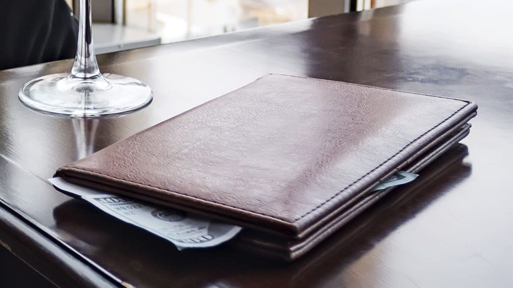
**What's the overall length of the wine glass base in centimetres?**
Roughly 7.9 cm.

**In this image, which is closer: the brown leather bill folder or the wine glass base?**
The brown leather bill folder.

